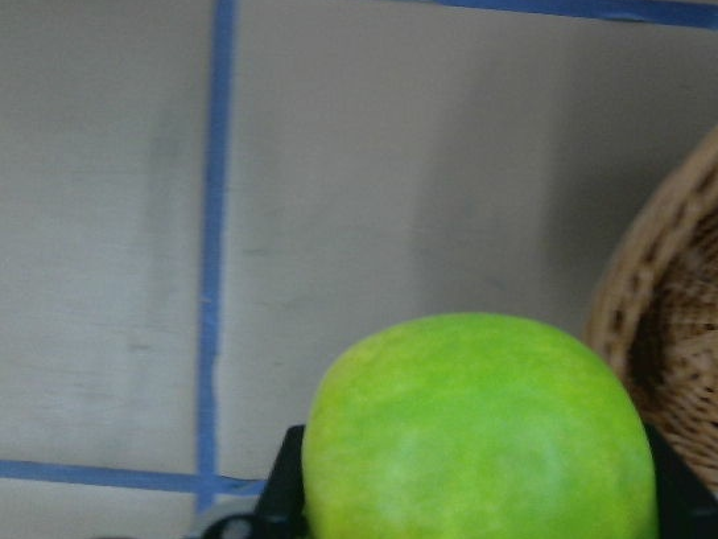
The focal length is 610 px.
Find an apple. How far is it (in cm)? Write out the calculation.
Pixel: (462, 428)
Edges: (306, 428), (643, 428)
Size in pixels = 643 − 306 = 337 px
Physical size ≈ 8.4 cm
Distance from the camera = focal length × physical size / size in pixels = 610 × 8.4 / 337 = 15.2 cm
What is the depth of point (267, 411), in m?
0.29
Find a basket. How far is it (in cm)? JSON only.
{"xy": [717, 316], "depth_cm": 26.9}
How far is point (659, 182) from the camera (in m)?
0.27
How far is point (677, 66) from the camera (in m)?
0.26
